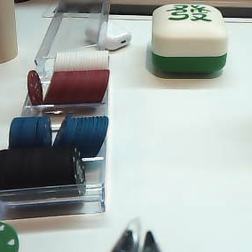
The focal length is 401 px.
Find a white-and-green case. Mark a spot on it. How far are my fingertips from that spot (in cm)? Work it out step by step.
Where the fingertips would meet: at (136, 247), depth ≈ 9.5 cm
White-and-green case: at (189, 37), depth ≈ 43.5 cm
Forward = object depth - fingertip depth = 43.5 - 9.5 = 34.0 cm
Right of the fingertips ≈ 2.4 cm
Down from the fingertips ≈ -9.1 cm
Straight-line distance = sqrt(forward^2 + right^2 + down^2) = sqrt(34.0^2 + 2.4^2 + (-9.1)^2) = 35.3 cm
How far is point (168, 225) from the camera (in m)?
0.283
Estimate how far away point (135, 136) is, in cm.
36.8
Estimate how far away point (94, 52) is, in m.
0.426
